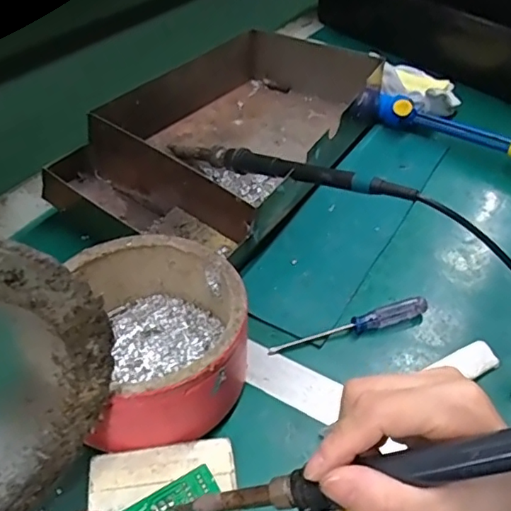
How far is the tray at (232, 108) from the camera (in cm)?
51.0
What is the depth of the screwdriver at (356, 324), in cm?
37.7
